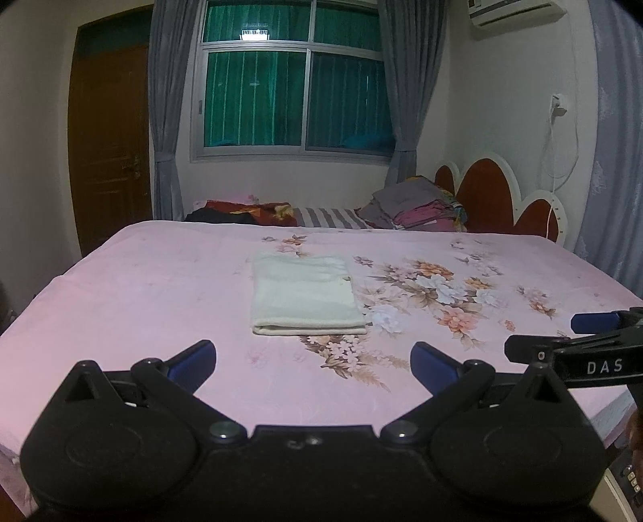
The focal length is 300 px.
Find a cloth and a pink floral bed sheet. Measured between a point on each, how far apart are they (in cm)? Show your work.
Cloth: at (302, 296), depth: about 38.6 cm
Pink floral bed sheet: at (164, 287), depth: about 41.9 cm
Gap in the image plane: about 21.7 cm
Depth gap = 41.9 - 38.6 = 3.3 cm
Total distance = sqrt(gap in the image plane^2 + depth gap^2) = sqrt(21.7^2 + 3.3^2) = 21.9 cm
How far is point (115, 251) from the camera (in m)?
0.59
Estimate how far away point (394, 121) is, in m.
1.94
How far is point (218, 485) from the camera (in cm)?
4.2
